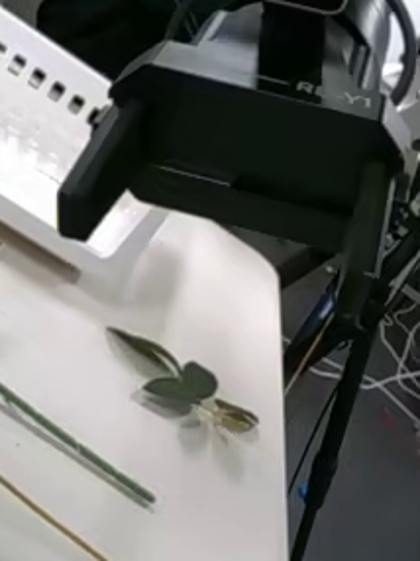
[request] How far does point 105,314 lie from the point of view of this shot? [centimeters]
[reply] Approximately 67.8 cm.
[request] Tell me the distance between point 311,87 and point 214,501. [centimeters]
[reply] Approximately 34.3 cm.
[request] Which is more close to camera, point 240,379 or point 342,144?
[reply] Point 342,144.
